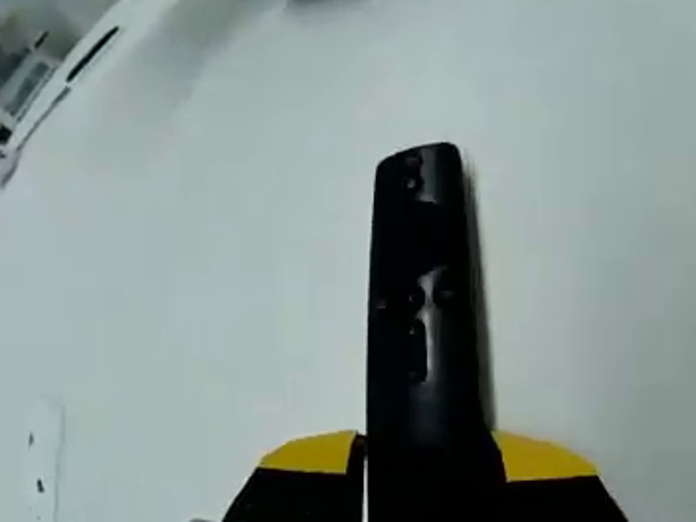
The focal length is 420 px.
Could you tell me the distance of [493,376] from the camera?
136mm

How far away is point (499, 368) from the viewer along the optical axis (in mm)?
136

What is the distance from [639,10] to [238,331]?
295 millimetres

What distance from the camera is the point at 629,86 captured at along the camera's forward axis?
6.32 inches

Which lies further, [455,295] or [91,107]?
[91,107]

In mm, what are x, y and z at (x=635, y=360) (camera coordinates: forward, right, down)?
(117, 97, 37)

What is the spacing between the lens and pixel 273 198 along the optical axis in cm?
21.1

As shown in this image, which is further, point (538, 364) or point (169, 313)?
point (169, 313)

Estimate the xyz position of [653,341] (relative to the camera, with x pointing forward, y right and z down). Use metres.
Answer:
(0.116, 0.105, 0.031)

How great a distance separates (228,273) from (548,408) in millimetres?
153

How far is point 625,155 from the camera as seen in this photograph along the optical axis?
0.486 feet

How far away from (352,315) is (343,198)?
57mm

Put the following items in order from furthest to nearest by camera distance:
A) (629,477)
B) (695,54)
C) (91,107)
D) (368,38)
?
(91,107) → (368,38) → (695,54) → (629,477)

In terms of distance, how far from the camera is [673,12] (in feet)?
0.555

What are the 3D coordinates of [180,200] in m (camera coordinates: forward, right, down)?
(0.242, -0.104, -0.034)

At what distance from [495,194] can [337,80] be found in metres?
0.129

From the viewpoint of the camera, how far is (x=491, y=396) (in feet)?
0.438

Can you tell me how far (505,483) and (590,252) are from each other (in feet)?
0.327

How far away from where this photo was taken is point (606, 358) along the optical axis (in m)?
0.122

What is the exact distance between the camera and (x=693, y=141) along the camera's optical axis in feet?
0.447

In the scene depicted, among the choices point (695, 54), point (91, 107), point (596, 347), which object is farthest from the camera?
point (91, 107)

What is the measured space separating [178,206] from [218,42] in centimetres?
18.3

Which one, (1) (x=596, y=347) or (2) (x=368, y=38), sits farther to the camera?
(2) (x=368, y=38)
